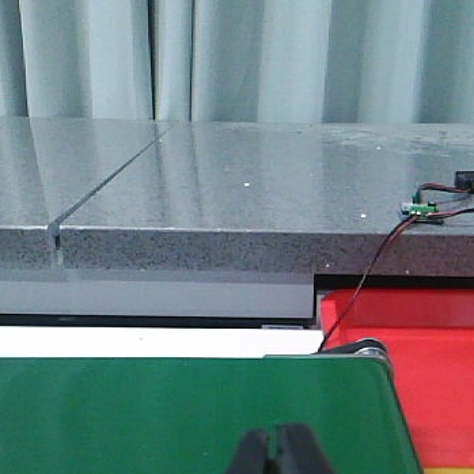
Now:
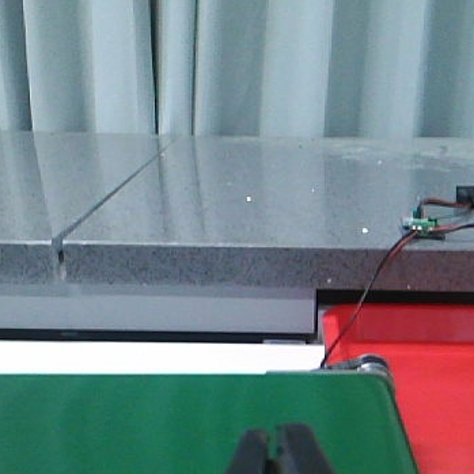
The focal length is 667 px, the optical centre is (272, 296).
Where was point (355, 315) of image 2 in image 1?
[353, 300]
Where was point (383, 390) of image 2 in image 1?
[382, 374]
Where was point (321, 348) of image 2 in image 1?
[319, 333]
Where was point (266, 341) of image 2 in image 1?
[265, 326]
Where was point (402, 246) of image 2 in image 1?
[401, 231]
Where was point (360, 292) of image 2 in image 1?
[359, 277]
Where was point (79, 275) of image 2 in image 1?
[76, 259]
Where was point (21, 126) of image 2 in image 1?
[17, 113]
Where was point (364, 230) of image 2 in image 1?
[363, 215]
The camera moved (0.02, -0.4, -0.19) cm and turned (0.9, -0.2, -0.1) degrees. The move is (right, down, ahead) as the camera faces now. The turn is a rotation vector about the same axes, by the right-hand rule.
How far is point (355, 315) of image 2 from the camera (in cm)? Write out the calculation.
In image 1: (353, 300)
Lens distortion: small
Corrected for the turn = (353, 300) rotated by (-0.9, 0.2, 0.1) degrees = (355, 311)
Disparity in y = 311 − 315 = -4 px, too small to triangulate
Depth ≈ 58.5 cm
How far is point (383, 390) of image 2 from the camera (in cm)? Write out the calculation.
In image 1: (382, 374)
Lens distortion: small
Corrected for the turn = (382, 374) rotated by (-0.9, 0.2, 0.1) degrees = (384, 385)
Disparity in y = 385 − 390 = -5 px, too small to triangulate
Depth ≈ 39.3 cm
